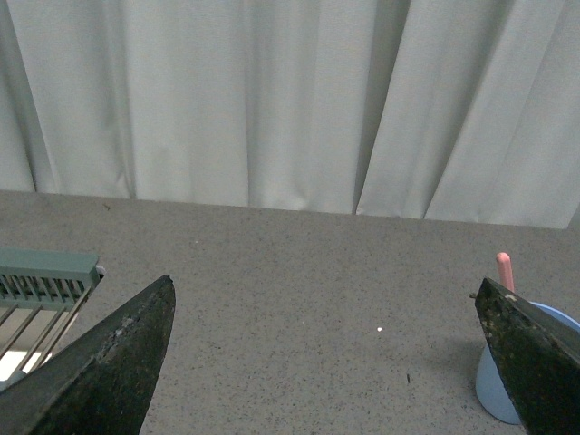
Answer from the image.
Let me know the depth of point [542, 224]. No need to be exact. approx. 659 millimetres
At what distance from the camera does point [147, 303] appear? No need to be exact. approx. 84 millimetres
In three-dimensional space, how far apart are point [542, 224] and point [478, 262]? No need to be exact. approx. 200 millimetres
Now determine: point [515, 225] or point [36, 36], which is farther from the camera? point [515, 225]
